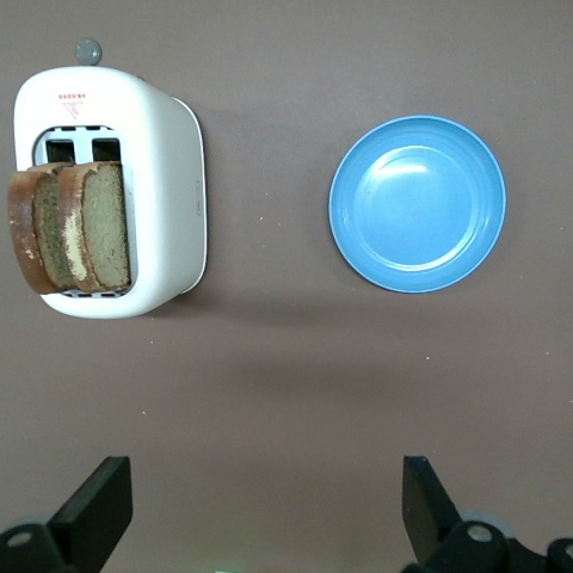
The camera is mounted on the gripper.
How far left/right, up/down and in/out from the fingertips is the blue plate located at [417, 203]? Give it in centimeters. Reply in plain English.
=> Approximately 14.9 cm to the right, 13.2 cm up and 38.8 cm forward.
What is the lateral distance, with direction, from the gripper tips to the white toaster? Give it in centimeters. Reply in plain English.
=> Around 10.9 cm to the left.
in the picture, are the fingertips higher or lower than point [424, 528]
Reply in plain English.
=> The fingertips are higher in the picture.
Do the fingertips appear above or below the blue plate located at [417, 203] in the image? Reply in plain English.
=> The fingertips appear below the blue plate located at [417, 203] in the image.
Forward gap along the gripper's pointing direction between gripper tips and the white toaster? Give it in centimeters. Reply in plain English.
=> It's 27.8 cm.
